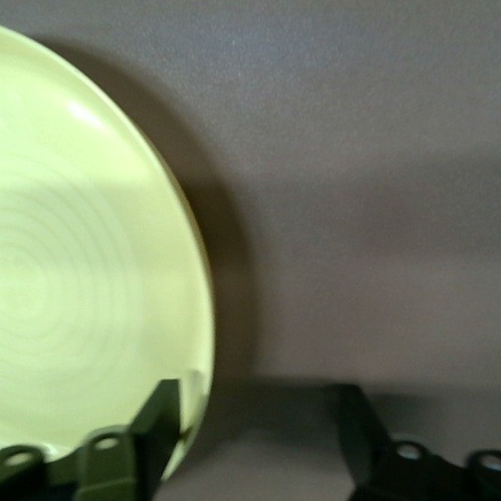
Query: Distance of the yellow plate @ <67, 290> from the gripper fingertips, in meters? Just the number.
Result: 0.084
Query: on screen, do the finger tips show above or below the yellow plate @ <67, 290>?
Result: below
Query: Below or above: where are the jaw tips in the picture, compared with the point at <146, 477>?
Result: above
